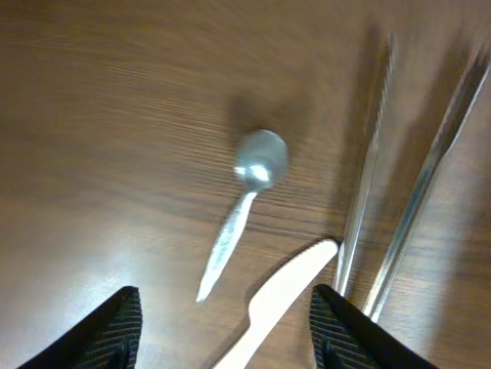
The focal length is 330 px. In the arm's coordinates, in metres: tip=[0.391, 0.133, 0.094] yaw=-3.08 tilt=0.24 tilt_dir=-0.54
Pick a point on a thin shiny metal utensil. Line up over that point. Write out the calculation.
Thin shiny metal utensil: at (262, 152)
Where the gripper would land: (261, 189)
Error right in the image ≈ -0.001 m
Error up in the image ≈ 0.023 m
Image right, in the arm's axes = (cos(yaw), sin(yaw)) = (cos(-3.08), sin(-3.08)) = (-0.998, -0.062)
Image up, in the arm's axes = (-sin(yaw), cos(yaw)) = (0.062, -0.998)
Move = error right · image right + error up · image up = -0.001 · (-0.998, -0.062) + 0.023 · (0.062, -0.998) = (0.002, -0.023) m
Target = tip + move = (0.391, 0.133) + (0.002, -0.023) = (0.393, 0.110) m
Length of the move = √(0.002² + (-0.023)²) = 0.023 m
Lined up already (within 0.02 m)? 0.023 ≥ 0.02, so no
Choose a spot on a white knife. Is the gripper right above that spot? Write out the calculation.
White knife: at (273, 298)
Where the gripper would land: (261, 189)
Error right in the image ≈ 0.010 m
Error up in the image ≈ -0.077 m
Image right, in the arm's axes = (cos(yaw), sin(yaw)) = (cos(-3.08), sin(-3.08)) = (-0.998, -0.062)
Image up, in the arm's axes = (-sin(yaw), cos(yaw)) = (0.062, -0.998)
Move = error right · image right + error up · image up = 0.010 · (-0.998, -0.062) + (-0.077) · (0.062, -0.998) = (-0.015, 0.076) m
Target = tip + move = (0.391, 0.133) + (-0.015, 0.076) = (0.376, 0.209) m
Length of the move = √((-0.015)² + 0.076²) = 0.077 m
Lined up (within 0.02 m)? 0.077 ≥ 0.02, so no
